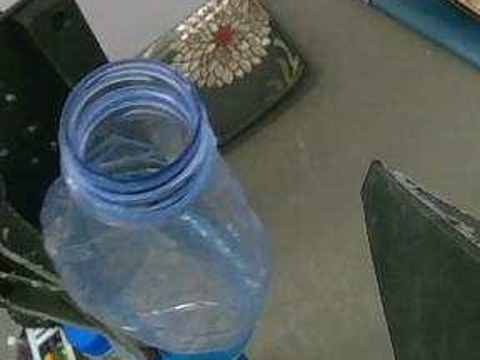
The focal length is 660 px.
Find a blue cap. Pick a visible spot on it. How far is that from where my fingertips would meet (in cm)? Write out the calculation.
Where the fingertips would meet: at (183, 179), depth ≈ 14.9 cm
Blue cap: at (94, 350), depth ≈ 36.8 cm
Ahead = object depth − fingertip depth = 36.8 − 14.9 = 21.9 cm
Right of the fingertips ≈ -5.6 cm
Down from the fingertips ≈ 12.7 cm
Distance = √(ahead² + right² + down²) = √(21.9² + (-5.6)² + 12.7²) = 25.9 cm
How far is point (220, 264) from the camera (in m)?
0.189
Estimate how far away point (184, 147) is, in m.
0.135
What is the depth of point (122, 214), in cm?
13.5
